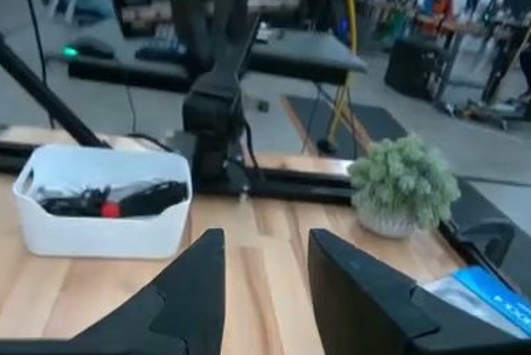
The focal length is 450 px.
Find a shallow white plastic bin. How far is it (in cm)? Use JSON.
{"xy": [65, 167], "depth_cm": 58.2}
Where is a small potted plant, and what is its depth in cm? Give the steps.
Location: (403, 180)
Opposite edges: (354, 202), (449, 169)
Apparent span = √((449 − 354)² + (202 − 169)²) = 101 px
Real span ≈ 13.3 cm
Depth = focal length × real span ÷ apparent span = 450 × 13.3 ÷ 101 = 59.3 cm
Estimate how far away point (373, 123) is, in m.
3.873
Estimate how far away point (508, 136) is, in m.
4.187
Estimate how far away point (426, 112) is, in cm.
451.8
